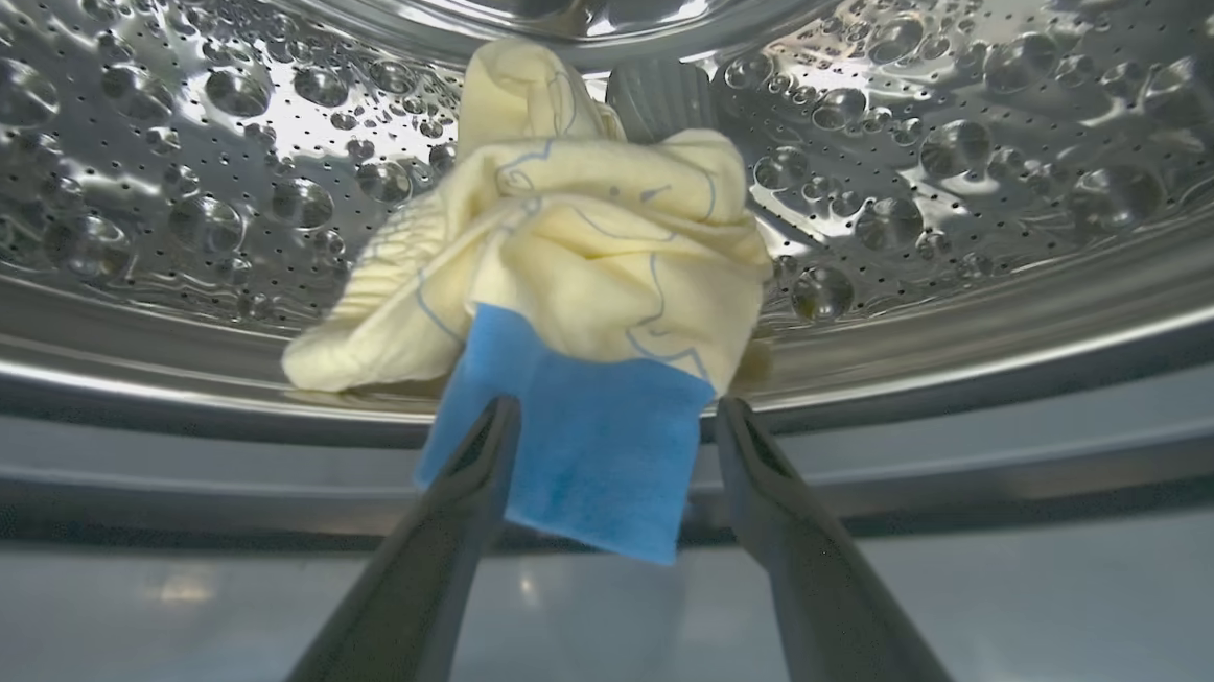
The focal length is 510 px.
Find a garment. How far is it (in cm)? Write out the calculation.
Location: (599, 253)
Opposite edges: (389, 220), (730, 388)
Apparent span = √((730 − 389)² + (388 − 220)²) = 380 px
True span ≈ 10.7 cm
Depth = focal length × true span ÷ apparent span = 510 × 10.7 ÷ 380 = 14.4 cm
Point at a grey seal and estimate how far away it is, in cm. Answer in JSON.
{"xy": [1048, 470], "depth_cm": 10.0}
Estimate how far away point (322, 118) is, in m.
0.241
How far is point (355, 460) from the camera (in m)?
0.125
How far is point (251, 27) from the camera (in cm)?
23.4
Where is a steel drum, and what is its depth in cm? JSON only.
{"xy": [994, 125], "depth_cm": 19.3}
